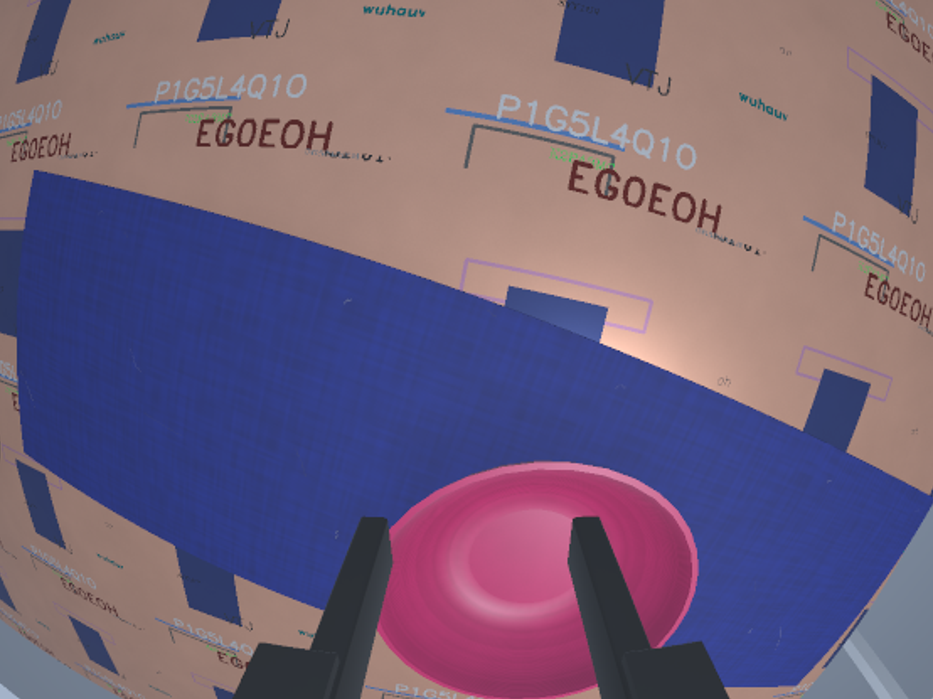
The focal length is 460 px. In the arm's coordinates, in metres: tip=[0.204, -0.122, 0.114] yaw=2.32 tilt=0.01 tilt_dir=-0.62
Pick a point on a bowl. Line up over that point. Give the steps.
Bowl: pixel (514, 583)
Spot straight below the gripper: (481, 483)
Error right in the image ≈ 0.017 m
Error up in the image ≈ -0.072 m
Image right, in the arm's axes = (cos(yaw), sin(yaw)) = (cos(2.32), sin(2.32)) = (-0.681, 0.732)
Image up, in the arm's axes = (-sin(yaw), cos(yaw)) = (-0.732, -0.681)
Move = error right * image right + error up * image up = 0.017 * (-0.681, 0.732) + (-0.072) * (-0.732, -0.681) = (0.041, 0.061) m
Goal = tip + move = (0.204, -0.122) + (0.041, 0.061) = (0.245, -0.061) m
Distance to move = sqrt(0.041^2 + 0.061^2) = 0.073 m
Lined up to begin with (within 0.02 m)? 0.073 >= 0.02, so no
